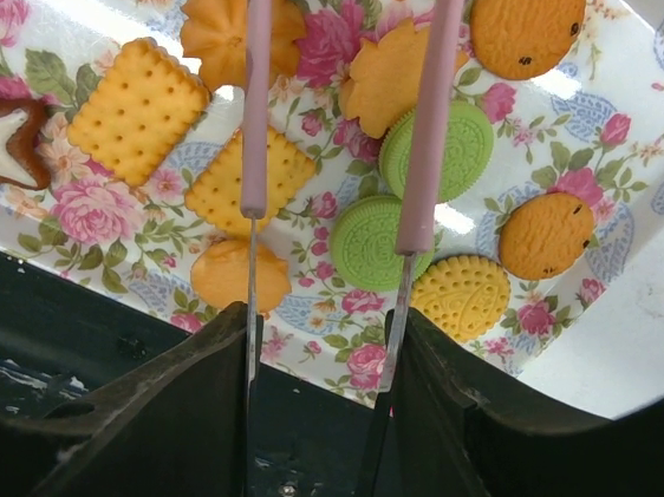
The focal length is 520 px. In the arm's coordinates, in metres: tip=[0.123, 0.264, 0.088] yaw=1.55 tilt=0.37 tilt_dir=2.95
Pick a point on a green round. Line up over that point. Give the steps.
Green round: at (365, 234)
Where the gripper would land: (312, 202)
Offset right in the image: about 0.021 m
Offset up in the image: about -0.012 m
Image right, in the arm's axes = (cos(yaw), sin(yaw)) = (cos(1.55), sin(1.55)) = (0.021, 1.000)
Image up, in the arm's axes = (-sin(yaw), cos(yaw)) = (-1.000, 0.021)
Move = offset right * image right + offset up * image up = 0.021 * (0.021, 1.000) + (-0.012) * (-1.000, 0.021) = (0.012, 0.021) m
Target = tip + move = (0.123, 0.264) + (0.012, 0.021) = (0.135, 0.285) m
Length of the move = sqrt(0.012^2 + 0.021^2) = 0.024 m
Lined up to begin with (within 0.02 m)? 0.024 >= 0.02, so no
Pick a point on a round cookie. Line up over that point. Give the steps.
Round cookie: at (546, 234)
Where the gripper would land: (312, 202)
Offset right in the image: about 0.100 m
Offset up in the image: about -0.015 m
Image right, in the arm's axes = (cos(yaw), sin(yaw)) = (cos(1.55), sin(1.55)) = (0.021, 1.000)
Image up, in the arm's axes = (-sin(yaw), cos(yaw)) = (-1.000, 0.021)
Move = offset right * image right + offset up * image up = 0.100 * (0.021, 1.000) + (-0.015) * (-1.000, 0.021) = (0.017, 0.100) m
Target = tip + move = (0.123, 0.264) + (0.017, 0.100) = (0.140, 0.364) m
Length of the move = sqrt(0.017^2 + 0.100^2) = 0.101 m
Lined up to begin with (within 0.02 m)? 0.101 >= 0.02, so no
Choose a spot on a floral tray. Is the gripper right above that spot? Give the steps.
Floral tray: at (625, 129)
Where the gripper would land: (312, 202)
Offset right in the image: about 0.129 m
Offset up in the image: about 0.029 m
Image right, in the arm's axes = (cos(yaw), sin(yaw)) = (cos(1.55), sin(1.55)) = (0.021, 1.000)
Image up, in the arm's axes = (-sin(yaw), cos(yaw)) = (-1.000, 0.021)
Move = offset right * image right + offset up * image up = 0.129 * (0.021, 1.000) + 0.029 * (-1.000, 0.021) = (-0.026, 0.130) m
Target = tip + move = (0.123, 0.264) + (-0.026, 0.130) = (0.097, 0.394) m
Length of the move = sqrt((-0.026)^2 + 0.130^2) = 0.133 m
Lined up (within 0.02 m)? 0.133 >= 0.02, so no
